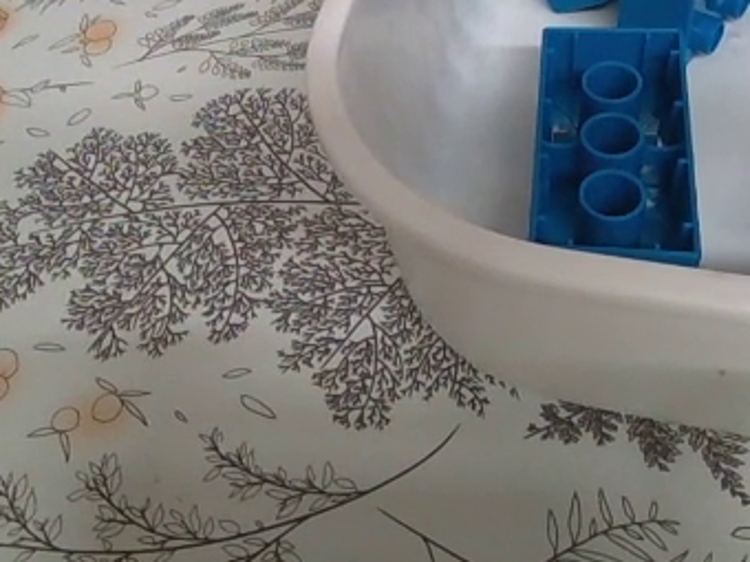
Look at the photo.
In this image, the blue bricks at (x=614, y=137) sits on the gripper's right.
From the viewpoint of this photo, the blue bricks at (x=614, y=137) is 184 millimeters away.
